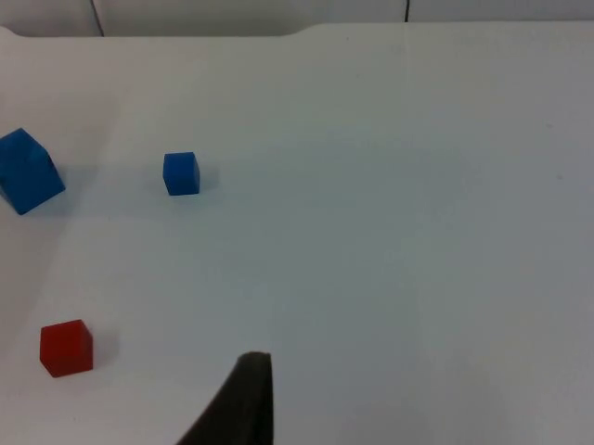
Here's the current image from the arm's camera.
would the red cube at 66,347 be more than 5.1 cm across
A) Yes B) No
B
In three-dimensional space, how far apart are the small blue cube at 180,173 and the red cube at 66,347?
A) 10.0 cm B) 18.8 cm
B
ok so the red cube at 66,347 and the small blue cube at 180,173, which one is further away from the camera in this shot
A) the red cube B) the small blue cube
B
